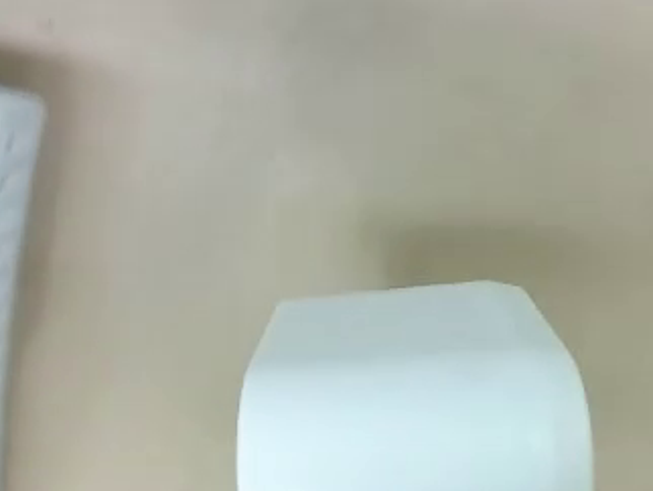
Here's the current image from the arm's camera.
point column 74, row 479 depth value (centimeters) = 25.3
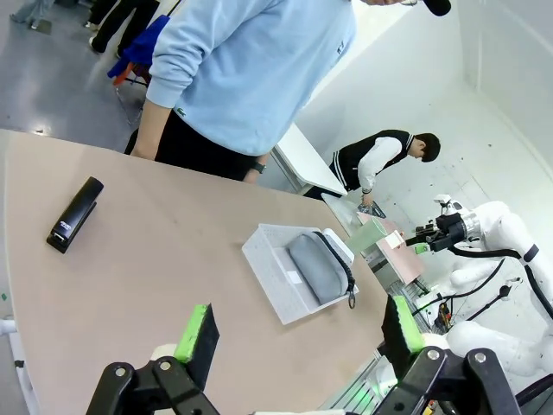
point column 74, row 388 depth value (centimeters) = 25.6
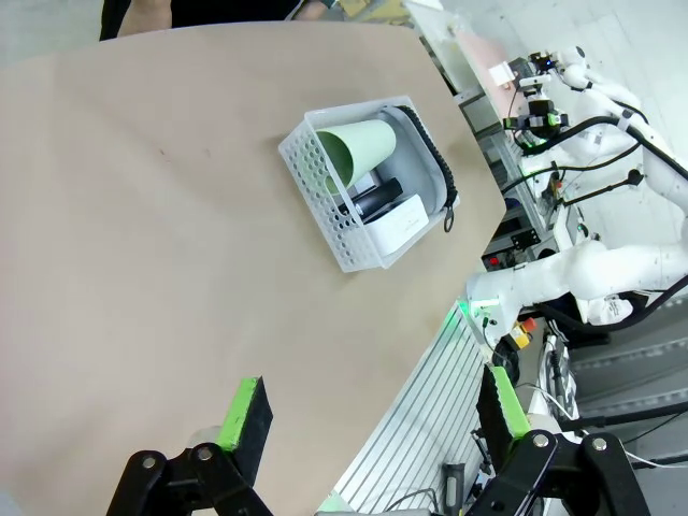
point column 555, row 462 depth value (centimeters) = 8.4
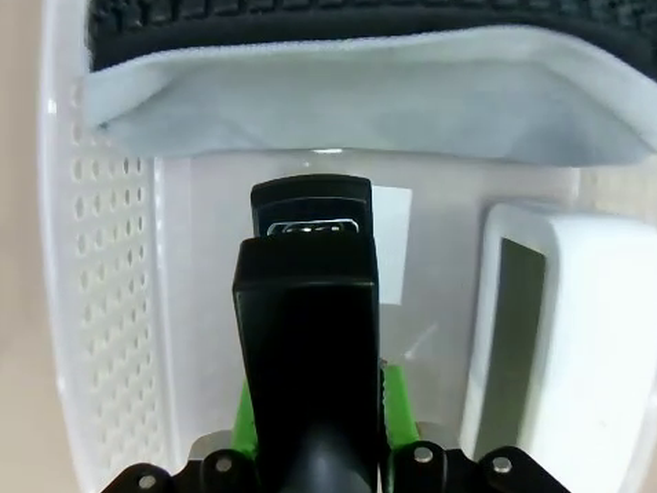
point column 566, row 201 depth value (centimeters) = 20.8
